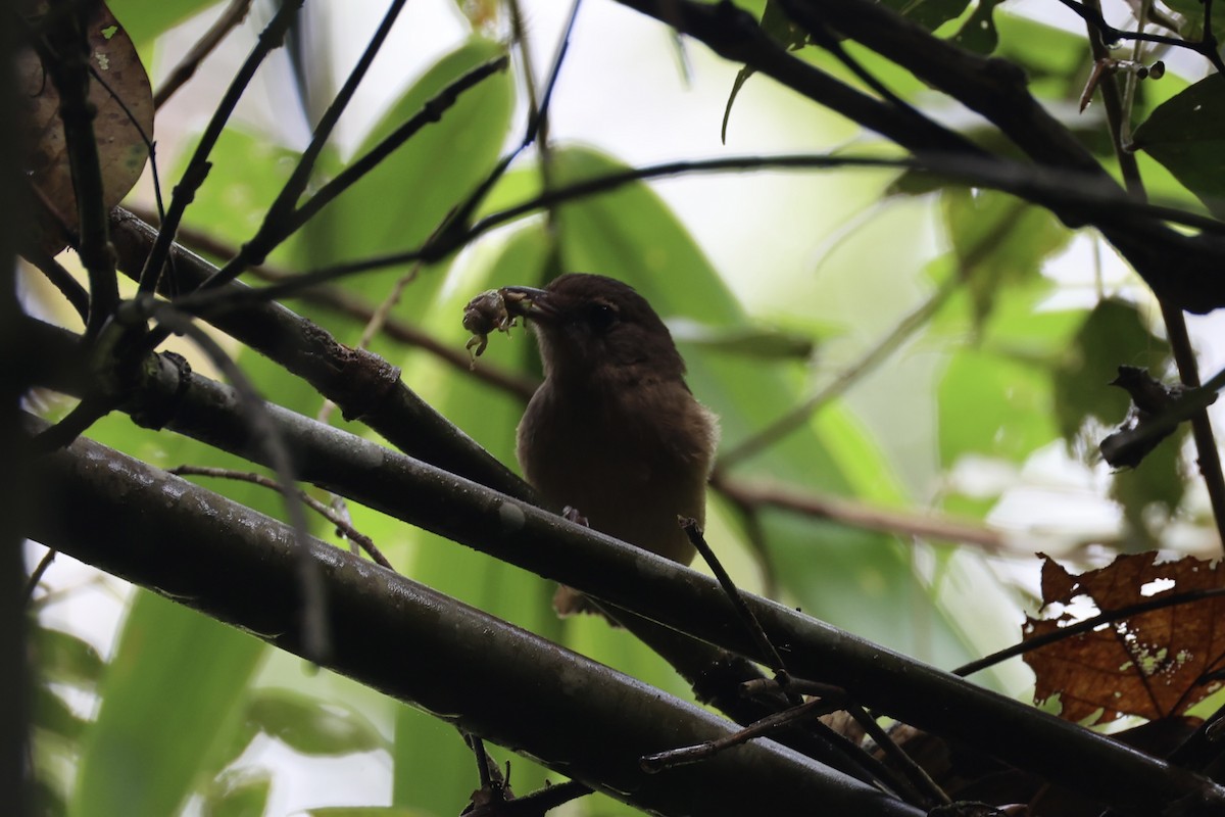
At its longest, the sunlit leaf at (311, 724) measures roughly 55 millimeters.
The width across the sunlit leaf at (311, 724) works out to 21 millimeters.
